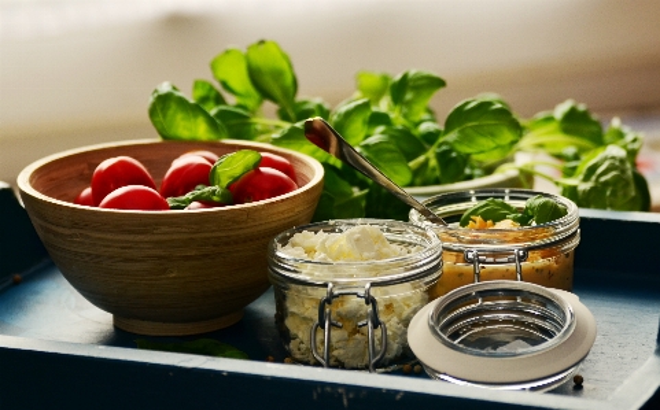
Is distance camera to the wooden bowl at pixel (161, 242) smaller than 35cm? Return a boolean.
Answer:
False
